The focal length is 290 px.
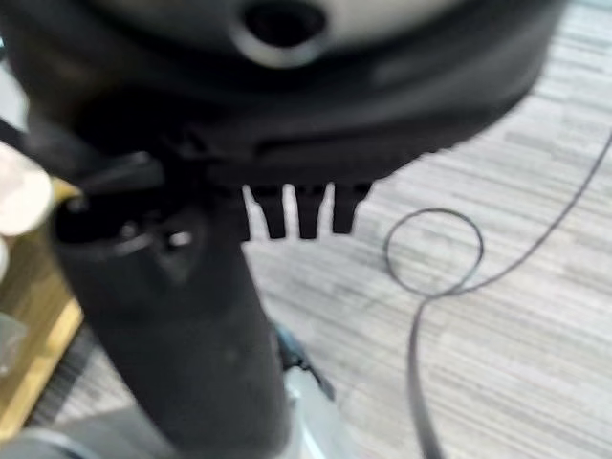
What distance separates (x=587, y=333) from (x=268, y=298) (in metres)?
0.548

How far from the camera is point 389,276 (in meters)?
0.533

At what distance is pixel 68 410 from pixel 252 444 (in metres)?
0.687

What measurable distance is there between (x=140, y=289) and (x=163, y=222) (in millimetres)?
15

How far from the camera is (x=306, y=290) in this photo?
21.58 inches

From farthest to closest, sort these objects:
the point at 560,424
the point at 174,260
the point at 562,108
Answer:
1. the point at 562,108
2. the point at 560,424
3. the point at 174,260

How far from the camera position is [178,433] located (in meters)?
0.085

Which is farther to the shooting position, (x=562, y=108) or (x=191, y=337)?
(x=562, y=108)

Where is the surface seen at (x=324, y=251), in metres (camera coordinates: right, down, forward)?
(0.043, 0.021, 0.563)

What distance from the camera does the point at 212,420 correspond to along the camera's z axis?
0.085 metres

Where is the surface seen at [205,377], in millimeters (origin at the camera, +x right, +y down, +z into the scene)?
(-26, 37, 77)

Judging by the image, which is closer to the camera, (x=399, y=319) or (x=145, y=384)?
(x=145, y=384)

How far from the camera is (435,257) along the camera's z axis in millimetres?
532

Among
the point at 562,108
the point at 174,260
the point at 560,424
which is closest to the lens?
the point at 174,260

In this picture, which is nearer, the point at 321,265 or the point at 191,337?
the point at 191,337

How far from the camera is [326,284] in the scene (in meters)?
0.545

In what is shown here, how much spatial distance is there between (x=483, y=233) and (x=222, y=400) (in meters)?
0.580

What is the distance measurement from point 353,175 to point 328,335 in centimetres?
49.1

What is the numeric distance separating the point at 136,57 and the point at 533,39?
6.0cm

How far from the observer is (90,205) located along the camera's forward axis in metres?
0.064

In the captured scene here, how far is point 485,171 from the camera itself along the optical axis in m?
0.562

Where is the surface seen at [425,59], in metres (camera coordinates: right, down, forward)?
(0.018, -0.027, 0.043)

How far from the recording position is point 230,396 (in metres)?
0.084
